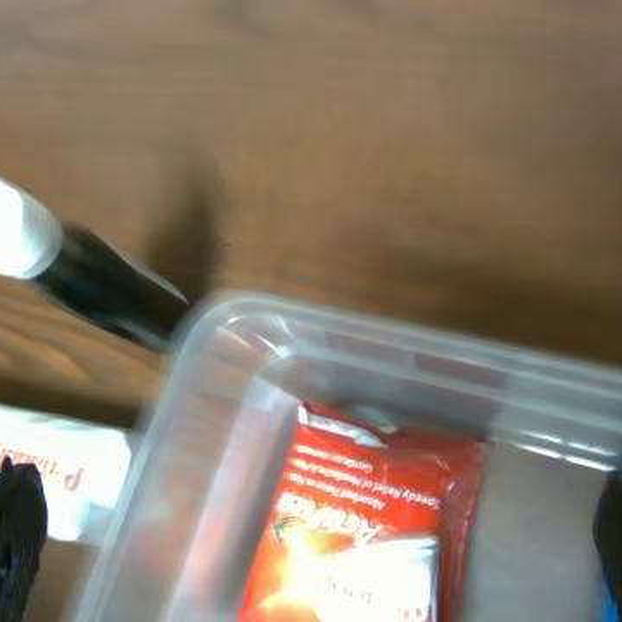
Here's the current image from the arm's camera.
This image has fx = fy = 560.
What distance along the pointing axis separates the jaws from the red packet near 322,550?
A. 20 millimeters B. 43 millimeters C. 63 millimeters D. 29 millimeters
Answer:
C
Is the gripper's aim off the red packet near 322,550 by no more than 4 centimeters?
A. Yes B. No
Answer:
B
